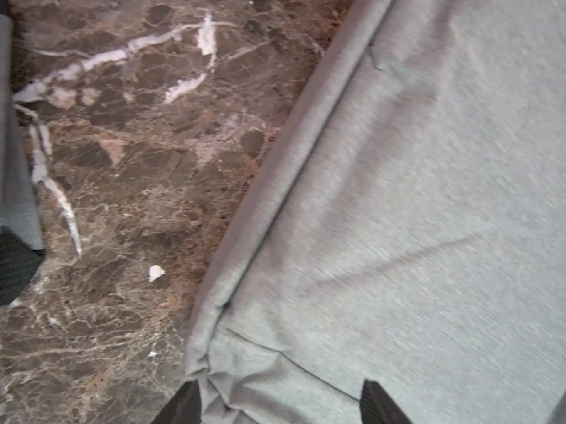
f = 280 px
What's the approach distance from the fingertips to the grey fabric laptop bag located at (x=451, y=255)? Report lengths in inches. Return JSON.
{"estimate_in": 3.0}
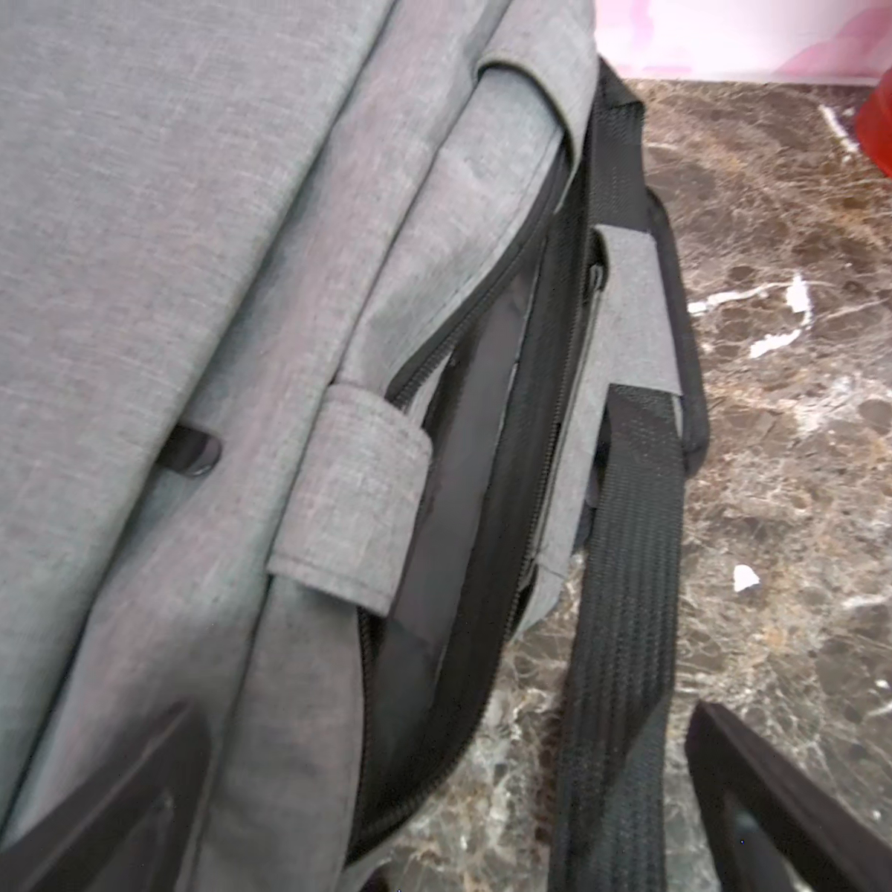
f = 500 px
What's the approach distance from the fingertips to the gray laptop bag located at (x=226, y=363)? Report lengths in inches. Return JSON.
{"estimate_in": 1.9}
